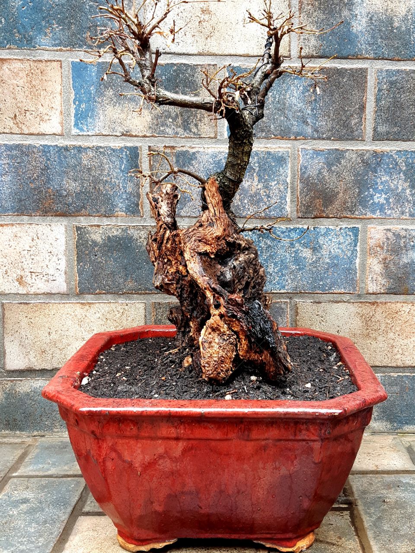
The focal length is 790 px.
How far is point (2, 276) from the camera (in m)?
1.203
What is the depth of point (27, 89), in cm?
116.8
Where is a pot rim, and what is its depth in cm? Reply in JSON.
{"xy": [208, 408], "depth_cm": 84.8}
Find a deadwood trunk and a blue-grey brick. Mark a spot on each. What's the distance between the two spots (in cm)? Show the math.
Deadwood trunk: pixel (215, 280), depth ≈ 93.4 cm
Blue-grey brick: pixel (121, 111), depth ≈ 117.5 cm
Offset in the image plane ≈ 28.7 cm
Depth offset = 117.5 - 93.4 = 24.1 cm
Total distance = √(offset in the image plane² + depth offset²) = √(28.7² + 24.1²) = 37.5 cm
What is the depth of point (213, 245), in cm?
95.1
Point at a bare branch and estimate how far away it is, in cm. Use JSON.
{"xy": [270, 230], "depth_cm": 105.1}
